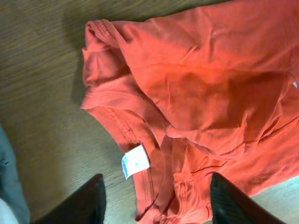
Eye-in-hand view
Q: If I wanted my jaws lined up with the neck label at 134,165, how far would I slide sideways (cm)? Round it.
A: 3 cm to the left
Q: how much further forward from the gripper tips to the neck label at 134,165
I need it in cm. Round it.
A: around 13 cm
